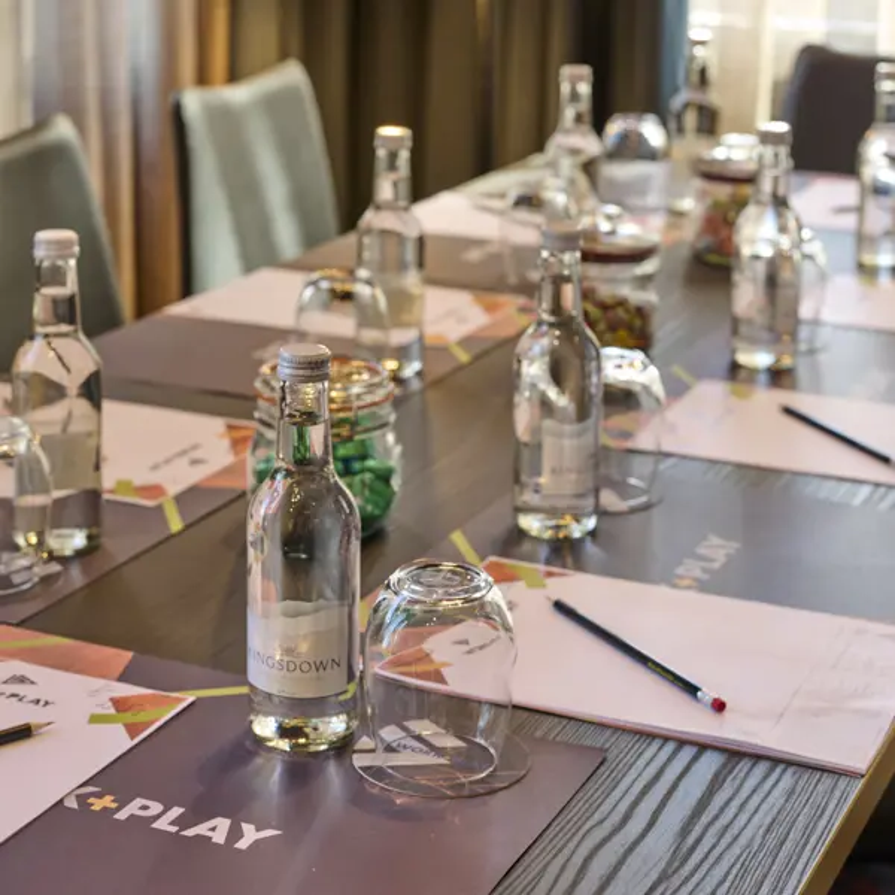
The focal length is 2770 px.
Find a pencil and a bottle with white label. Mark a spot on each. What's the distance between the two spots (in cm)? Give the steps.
Pencil: at (642, 657), depth ≈ 166.9 cm
Bottle with white label: at (303, 575), depth ≈ 154.7 cm
Difference in the image plane ≈ 20.6 cm
Depth difference = 166.9 - 154.7 = 12.2 cm
Straight-line distance = √(difference in the image plane² + depth difference²) = √(20.6² + 12.2²) = 23.9 cm
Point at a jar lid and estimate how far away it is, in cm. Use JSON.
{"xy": [615, 239], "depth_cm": 223.8}
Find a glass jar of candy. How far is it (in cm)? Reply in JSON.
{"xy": [349, 434], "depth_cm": 182.1}
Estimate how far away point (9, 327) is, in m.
2.569
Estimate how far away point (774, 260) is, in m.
2.286
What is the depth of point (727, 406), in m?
2.189
